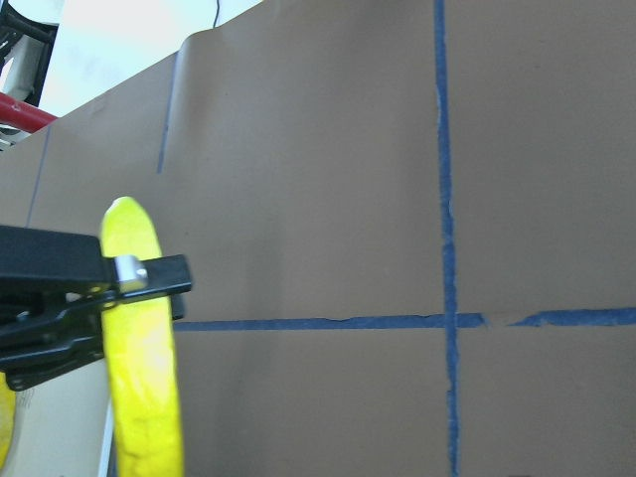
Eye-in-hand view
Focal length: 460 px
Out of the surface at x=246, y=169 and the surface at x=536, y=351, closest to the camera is the surface at x=536, y=351.
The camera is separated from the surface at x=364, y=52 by 45.1 cm.
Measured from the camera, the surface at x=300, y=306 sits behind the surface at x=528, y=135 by 8.6 cm.
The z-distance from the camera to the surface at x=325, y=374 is 38.8 cm.
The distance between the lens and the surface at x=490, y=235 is 33.4 cm.
